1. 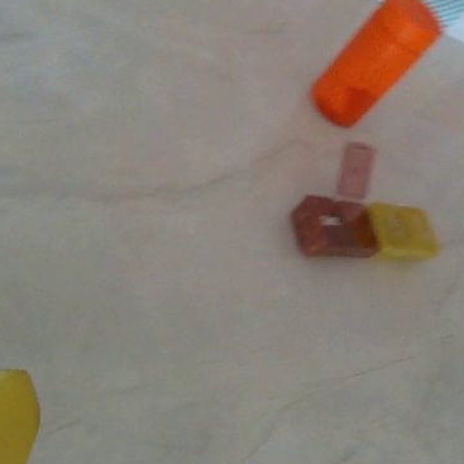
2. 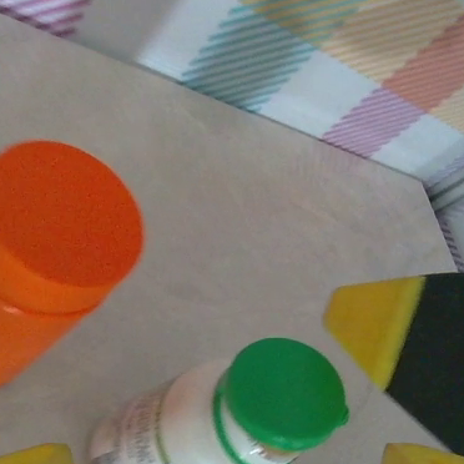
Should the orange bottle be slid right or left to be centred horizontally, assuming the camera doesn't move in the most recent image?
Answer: right
